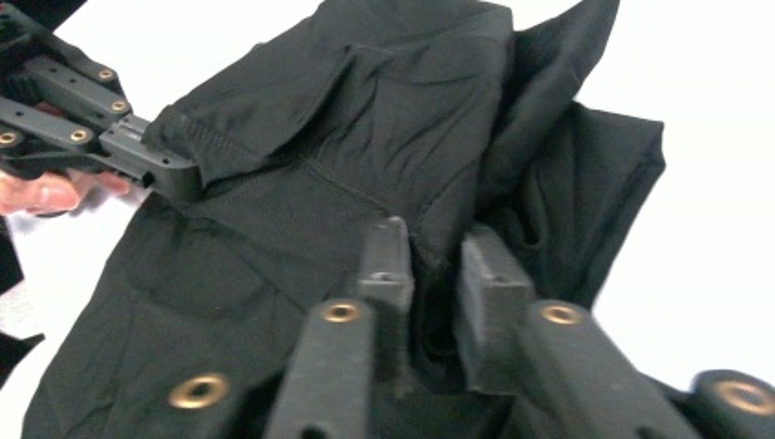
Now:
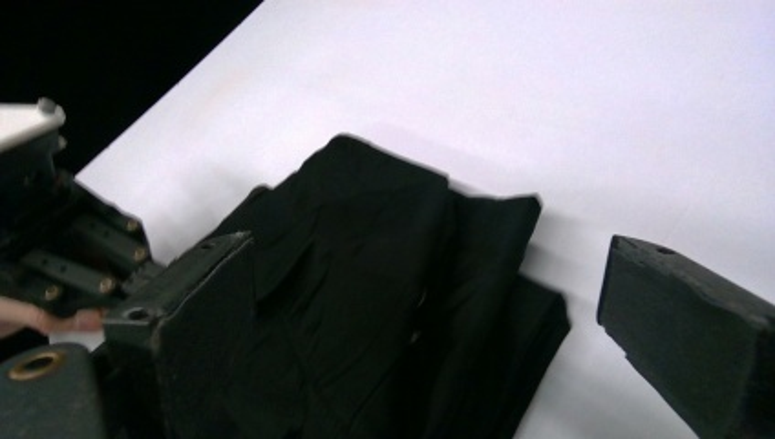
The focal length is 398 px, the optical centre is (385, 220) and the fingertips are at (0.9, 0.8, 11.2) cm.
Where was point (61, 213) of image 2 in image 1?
[8, 49]
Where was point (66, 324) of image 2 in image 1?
[31, 193]
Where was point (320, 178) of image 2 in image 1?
[345, 17]
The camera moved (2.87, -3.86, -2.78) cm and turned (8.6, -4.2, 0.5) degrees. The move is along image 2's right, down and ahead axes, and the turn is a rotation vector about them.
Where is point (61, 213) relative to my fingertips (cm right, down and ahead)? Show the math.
Match in image 1: (8, 49)
Lens distortion: small
With the camera's turn undone = (8, 49) rotated by (-8.6, 4.2, -0.5) degrees = (75, 127)
Parallax in y = 127 - 213 = -86 px
Pixels from centre = 127 - 220 = -93 px
Depth = (focal length × move down - pixels from centre × move ahead) / parallax = (398 × (-3.86) - (-93) × (-2.78)) / (-86) = (-1536.28 - 258.54) / (-86) = -1794.82 / (-86) = 20.9 cm
Right of the camera ≈ -17.3 cm
Down from the camera ≈ -0.4 cm
Offset = (right, down, depth) - fingertips = (-17.3, -0.4, 20.9) - (0.9, 0.8, 11.2) = (-18.2, -1.2, 9.7) cm
Would the fingertips close on that exact spot? no
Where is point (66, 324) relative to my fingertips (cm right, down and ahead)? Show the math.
Match in image 1: (31, 193)
Lens distortion: small
With the camera's turn undone = (31, 193) rotated by (-8.6, 4.2, -0.5) degrees = (80, 256)
Parallax in y = 256 - 324 = -68 px
Pixels from centre = 256 - 220 = 36 px
Depth = (focal length × move down - pixels from centre × move ahead) / parallax = (398 × (-3.86) - 36 × (-2.78)) / (-68) = (-1536.28 - (-100.08)) / (-68) = -1436.2 / (-68) = 21.1 cm
Right of the camera ≈ -17.1 cm
Down from the camera ≈ 5.6 cm
Offset = (right, down, depth) - fingertips = (-17.1, 5.6, 21.1) - (0.9, 0.8, 11.2) = (-18.0, 4.8, 9.9) cm
Would the fingertips close on that exact spot? no
